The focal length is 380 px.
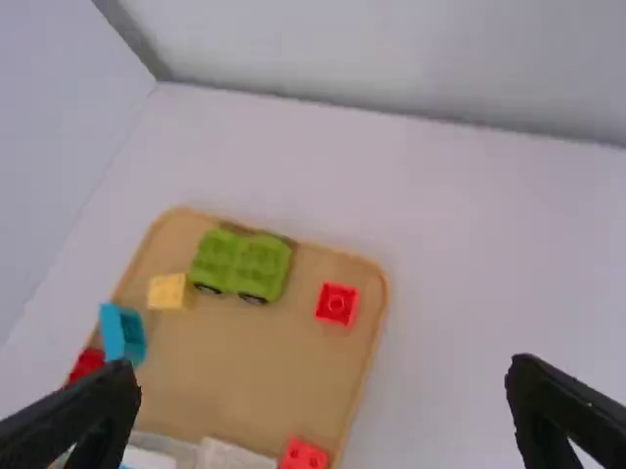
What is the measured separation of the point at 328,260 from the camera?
1.194 ft

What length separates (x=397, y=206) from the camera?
374mm

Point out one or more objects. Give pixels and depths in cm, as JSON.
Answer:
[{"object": "tray", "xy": [265, 362], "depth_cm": 34.0}, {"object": "small pale yellow block", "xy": [168, 291], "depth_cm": 37.1}, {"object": "blue block", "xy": [122, 333], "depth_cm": 35.4}]

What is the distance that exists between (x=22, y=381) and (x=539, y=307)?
506 mm

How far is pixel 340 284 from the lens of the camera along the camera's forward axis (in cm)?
32.9

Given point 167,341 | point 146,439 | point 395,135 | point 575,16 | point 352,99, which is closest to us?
point 575,16

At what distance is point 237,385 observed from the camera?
33.9 centimetres

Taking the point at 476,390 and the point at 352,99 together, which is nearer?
the point at 476,390

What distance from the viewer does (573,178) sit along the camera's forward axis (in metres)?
0.34

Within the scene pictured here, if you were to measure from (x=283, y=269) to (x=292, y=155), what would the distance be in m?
0.14

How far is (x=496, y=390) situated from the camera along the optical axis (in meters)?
0.29

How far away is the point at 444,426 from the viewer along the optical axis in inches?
11.48

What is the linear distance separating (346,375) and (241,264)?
5.46 inches

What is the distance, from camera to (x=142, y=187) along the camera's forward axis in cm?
46.3

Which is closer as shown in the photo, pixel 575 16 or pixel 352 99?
pixel 575 16

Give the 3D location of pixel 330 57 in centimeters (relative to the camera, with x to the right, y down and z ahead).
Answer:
(0.9, -19.3, 40.6)

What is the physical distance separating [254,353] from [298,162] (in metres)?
0.21

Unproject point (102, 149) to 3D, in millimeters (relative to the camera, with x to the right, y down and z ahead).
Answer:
(-275, -111, 475)
